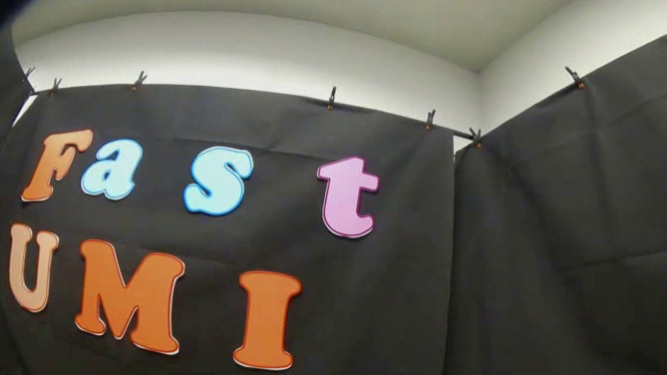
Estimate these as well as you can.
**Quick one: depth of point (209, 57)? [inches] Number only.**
83.9

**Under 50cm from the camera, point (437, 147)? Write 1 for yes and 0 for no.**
0

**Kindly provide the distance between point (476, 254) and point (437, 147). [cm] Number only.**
42.4

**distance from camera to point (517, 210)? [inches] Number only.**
28.7

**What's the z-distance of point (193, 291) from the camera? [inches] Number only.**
27.4

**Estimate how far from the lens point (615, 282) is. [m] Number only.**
0.387

